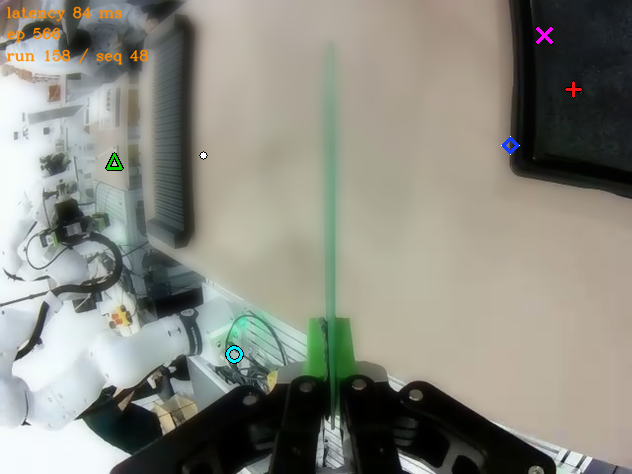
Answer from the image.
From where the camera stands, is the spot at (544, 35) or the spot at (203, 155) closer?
The spot at (544, 35)
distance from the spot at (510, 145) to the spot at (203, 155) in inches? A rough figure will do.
21 inches
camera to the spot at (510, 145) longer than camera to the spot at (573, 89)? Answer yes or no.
Yes
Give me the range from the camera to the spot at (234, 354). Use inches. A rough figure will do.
37 inches
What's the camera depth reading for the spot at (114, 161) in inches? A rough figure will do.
66 inches
